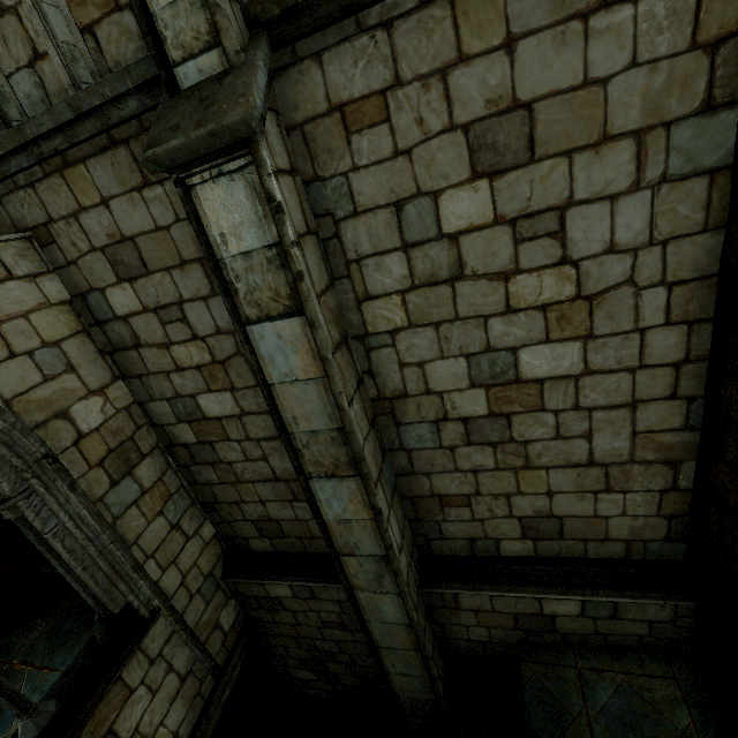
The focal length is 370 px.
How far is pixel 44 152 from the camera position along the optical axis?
347 centimetres

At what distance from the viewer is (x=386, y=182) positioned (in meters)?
3.01

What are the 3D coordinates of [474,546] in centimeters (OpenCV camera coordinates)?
(136, 228, 475)

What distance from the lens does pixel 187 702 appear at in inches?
197

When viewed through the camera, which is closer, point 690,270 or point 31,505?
point 690,270

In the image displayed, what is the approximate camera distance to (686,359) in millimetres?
3135

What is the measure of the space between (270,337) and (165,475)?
3.36 meters

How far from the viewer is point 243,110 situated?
2.28m

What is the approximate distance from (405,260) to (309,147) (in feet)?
3.92

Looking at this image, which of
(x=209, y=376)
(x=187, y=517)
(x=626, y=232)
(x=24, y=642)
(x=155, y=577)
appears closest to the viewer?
(x=626, y=232)

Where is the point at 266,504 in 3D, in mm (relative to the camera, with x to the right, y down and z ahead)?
(-1463, 1942, 5289)

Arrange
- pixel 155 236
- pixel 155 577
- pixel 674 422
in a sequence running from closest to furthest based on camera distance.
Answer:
1. pixel 674 422
2. pixel 155 236
3. pixel 155 577

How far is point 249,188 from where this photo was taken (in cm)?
262

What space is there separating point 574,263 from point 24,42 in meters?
5.01

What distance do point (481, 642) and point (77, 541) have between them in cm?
524

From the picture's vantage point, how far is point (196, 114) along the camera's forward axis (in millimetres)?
2463

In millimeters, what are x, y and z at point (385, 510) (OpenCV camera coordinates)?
(183, 1545, 4035)

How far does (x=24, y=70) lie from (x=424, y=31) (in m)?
3.54

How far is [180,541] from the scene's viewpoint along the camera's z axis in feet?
17.2

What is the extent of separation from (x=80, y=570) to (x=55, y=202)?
3988 mm

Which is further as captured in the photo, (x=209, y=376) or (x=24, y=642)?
(x=24, y=642)

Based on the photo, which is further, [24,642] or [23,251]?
[24,642]

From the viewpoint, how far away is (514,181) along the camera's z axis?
2807 mm
